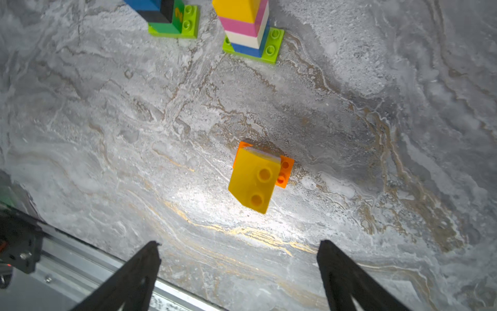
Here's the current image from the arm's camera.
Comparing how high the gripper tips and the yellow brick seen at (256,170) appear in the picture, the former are lower.
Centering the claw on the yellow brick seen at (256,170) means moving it 9 mm right and 30 mm up.
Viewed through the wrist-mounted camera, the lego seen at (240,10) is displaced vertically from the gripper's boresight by 117 mm up.
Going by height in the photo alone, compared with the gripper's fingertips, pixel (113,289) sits lower.
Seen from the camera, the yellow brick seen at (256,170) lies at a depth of 109 mm.
